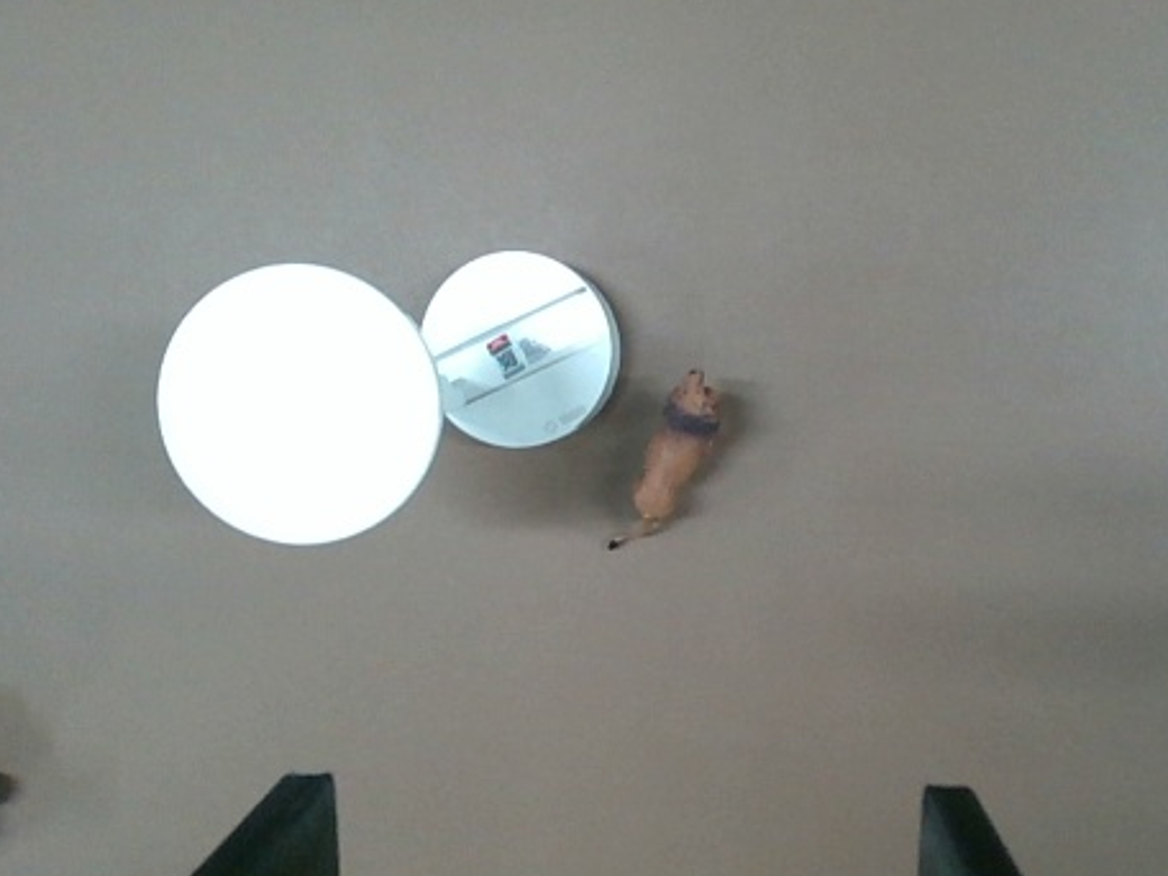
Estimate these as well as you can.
true width of the white round-headed lamp located at (300, 385)	11.6cm
